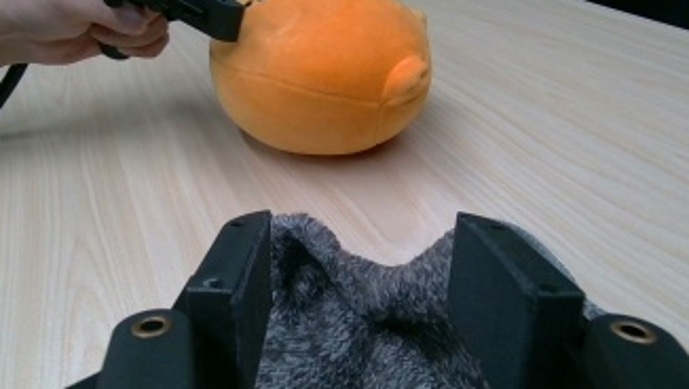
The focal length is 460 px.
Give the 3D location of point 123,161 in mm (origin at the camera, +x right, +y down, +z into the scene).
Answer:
(-166, -25, 336)

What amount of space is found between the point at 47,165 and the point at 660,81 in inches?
18.69

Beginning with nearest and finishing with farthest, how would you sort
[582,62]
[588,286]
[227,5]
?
[588,286]
[227,5]
[582,62]

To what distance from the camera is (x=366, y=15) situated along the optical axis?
0.27 m

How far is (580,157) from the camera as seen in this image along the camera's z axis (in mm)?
303

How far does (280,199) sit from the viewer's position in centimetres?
29.0

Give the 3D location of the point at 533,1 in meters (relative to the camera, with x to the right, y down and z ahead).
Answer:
(0.205, -0.210, 0.520)

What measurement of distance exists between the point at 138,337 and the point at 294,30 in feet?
0.75

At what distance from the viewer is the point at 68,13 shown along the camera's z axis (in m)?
0.28

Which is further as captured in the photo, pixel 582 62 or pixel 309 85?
pixel 582 62

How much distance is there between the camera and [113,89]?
433 mm

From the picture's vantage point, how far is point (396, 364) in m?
0.17

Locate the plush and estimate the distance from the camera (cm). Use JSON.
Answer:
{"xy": [324, 66], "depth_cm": 25.9}

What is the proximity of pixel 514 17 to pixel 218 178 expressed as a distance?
35.8 centimetres

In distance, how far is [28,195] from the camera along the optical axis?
31.1 cm

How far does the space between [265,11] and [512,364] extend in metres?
0.24

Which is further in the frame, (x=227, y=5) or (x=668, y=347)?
(x=227, y=5)

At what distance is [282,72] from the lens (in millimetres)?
262
